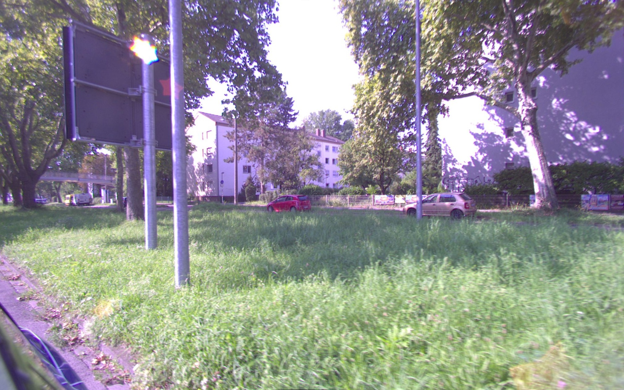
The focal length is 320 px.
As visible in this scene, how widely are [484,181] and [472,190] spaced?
16.3ft

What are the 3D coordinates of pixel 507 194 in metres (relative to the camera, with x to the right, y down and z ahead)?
(14.30, 0.01, 23.14)

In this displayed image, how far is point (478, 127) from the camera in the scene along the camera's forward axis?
27.3 meters

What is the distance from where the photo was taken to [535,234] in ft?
20.1

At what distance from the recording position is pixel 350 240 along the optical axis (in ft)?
19.9

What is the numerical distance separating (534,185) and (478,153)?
23.9 ft

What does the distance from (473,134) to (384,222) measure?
22.5m

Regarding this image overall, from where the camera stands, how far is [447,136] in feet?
95.3

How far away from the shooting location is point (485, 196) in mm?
23092

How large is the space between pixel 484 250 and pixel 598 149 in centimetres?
2461

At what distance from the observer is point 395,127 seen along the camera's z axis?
89.5 ft

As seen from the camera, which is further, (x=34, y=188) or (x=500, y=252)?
(x=34, y=188)

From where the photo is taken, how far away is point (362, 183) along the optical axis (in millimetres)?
46260

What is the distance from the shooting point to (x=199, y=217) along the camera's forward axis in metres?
14.9

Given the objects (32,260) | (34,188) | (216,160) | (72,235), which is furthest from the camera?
(216,160)

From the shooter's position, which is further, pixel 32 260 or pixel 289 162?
pixel 289 162

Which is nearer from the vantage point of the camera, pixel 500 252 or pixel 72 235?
pixel 500 252

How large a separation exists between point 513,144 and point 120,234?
27557 millimetres

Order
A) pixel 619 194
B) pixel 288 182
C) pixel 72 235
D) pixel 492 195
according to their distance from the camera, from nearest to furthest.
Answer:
pixel 72 235 < pixel 619 194 < pixel 492 195 < pixel 288 182

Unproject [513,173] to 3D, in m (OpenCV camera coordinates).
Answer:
(13.65, -1.32, 21.43)

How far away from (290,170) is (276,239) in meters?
34.5

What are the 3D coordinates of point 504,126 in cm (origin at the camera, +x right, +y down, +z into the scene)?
(1578, -522, 2597)

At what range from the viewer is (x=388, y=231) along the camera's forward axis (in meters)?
7.97
